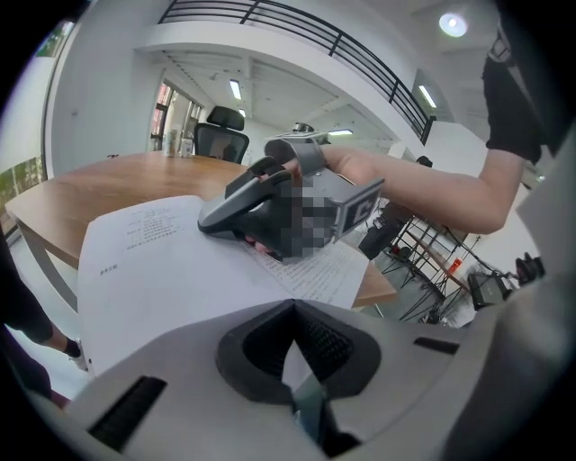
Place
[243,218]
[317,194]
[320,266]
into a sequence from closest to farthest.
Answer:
[317,194] < [243,218] < [320,266]

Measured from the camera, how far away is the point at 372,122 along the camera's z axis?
2421mm

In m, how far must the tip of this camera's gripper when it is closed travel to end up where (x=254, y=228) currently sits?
0.07

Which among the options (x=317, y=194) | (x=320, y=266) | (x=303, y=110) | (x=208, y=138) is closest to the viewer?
(x=317, y=194)

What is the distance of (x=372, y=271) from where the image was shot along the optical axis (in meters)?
0.23

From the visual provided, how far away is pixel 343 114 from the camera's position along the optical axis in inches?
105.54

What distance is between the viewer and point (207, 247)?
12.3 cm

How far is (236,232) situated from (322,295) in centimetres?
11.4

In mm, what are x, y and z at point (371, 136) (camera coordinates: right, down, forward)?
(2330, -2789, 3139)

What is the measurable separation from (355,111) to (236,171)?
11.293 feet

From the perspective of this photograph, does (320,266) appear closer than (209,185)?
Yes

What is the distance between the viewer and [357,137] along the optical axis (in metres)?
3.61

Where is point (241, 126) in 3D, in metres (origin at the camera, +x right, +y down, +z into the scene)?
(-0.475, -1.022, 1.079)

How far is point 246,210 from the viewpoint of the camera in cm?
12.4

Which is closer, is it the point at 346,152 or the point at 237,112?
the point at 346,152

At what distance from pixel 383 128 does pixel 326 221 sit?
3.45 m

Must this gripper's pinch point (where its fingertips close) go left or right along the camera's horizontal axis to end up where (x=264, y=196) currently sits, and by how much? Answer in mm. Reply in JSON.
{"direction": "left", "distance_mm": 33}

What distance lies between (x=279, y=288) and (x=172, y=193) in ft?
0.94

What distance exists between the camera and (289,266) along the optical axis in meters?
0.15

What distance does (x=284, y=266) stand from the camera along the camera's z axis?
0.476ft

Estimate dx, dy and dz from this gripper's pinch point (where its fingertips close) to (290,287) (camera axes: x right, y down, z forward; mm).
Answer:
(-9, 0, 16)

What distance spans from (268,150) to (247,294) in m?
0.15

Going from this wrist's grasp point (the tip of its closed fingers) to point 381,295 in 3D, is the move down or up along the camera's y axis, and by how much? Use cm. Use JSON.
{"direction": "down", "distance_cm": 4.5}

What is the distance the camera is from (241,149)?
1183mm

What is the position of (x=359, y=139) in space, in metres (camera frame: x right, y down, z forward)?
(2.240, -3.050, 3.671)

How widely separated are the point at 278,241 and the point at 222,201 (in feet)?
0.21
